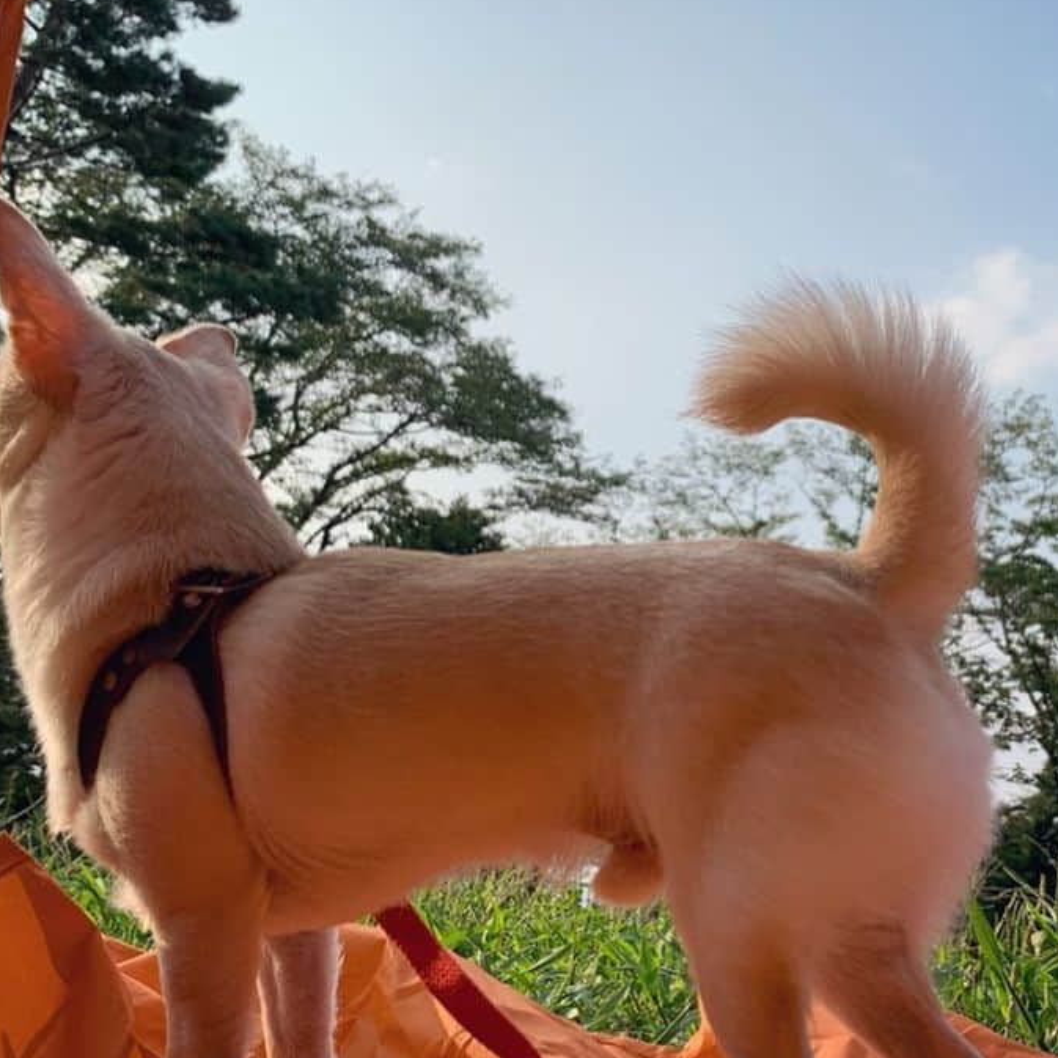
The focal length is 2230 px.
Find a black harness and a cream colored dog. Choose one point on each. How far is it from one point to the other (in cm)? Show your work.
Black harness: at (170, 646), depth ~ 75.5 cm
Cream colored dog: at (510, 705), depth ~ 69.3 cm
Difference across the image ~ 11.2 cm
Depth difference = 75.5 - 69.3 = 6.2 cm
Total distance = sqrt(difference across the image**2 + depth difference**2) = sqrt(11.2**2 + 6.2**2) = 12.8 cm
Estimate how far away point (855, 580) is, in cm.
68.1
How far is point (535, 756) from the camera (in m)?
0.691
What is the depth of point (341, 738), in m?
0.721
